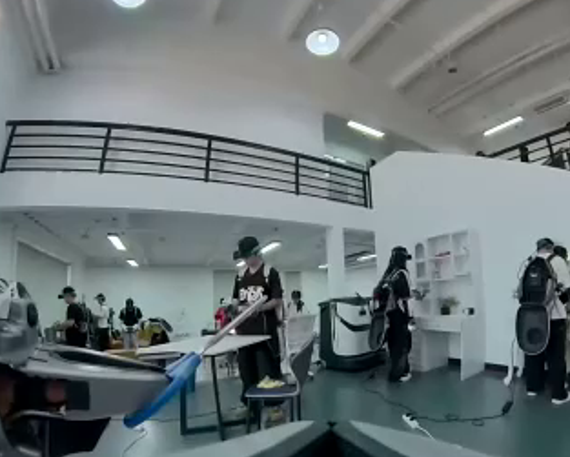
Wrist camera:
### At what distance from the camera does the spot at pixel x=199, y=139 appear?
14.1 feet

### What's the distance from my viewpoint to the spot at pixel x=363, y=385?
8.8 feet

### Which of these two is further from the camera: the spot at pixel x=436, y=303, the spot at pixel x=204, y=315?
the spot at pixel x=204, y=315

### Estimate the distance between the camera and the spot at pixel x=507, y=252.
8.5 feet

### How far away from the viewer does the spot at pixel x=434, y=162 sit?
12.2 feet

